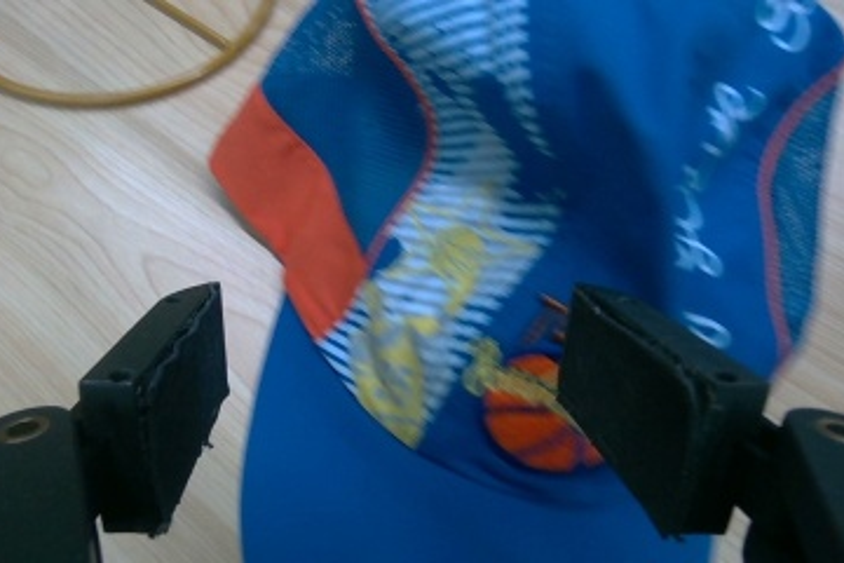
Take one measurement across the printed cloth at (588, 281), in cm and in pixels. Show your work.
True span ≈ 15.1 cm
Opposite edges: (284, 281), (814, 281)
Span in the image = 814 - 284 = 530 px
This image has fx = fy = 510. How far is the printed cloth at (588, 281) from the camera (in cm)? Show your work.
Distance from the camera = focal length * true span / span in the image = 510 * 15.1 / 530 = 14.5 cm
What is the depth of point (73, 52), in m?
0.226
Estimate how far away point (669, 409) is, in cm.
6.7
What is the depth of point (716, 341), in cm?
12.0
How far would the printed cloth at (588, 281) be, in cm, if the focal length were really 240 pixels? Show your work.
Distance from the camera = focal length * true span / span in the image = 240 * 15.1 / 530 = 6.8 cm
